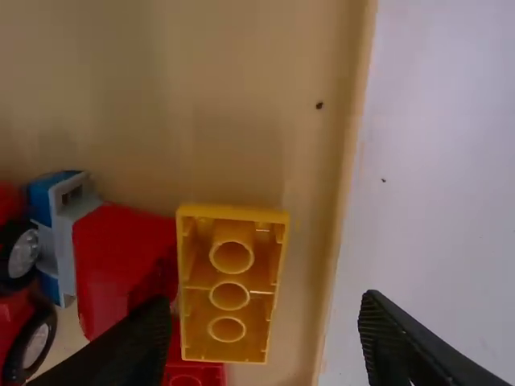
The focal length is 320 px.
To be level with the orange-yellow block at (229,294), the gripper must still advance 1.1 centimeters.
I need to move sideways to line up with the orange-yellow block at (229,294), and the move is 1.2 centimeters to the left.
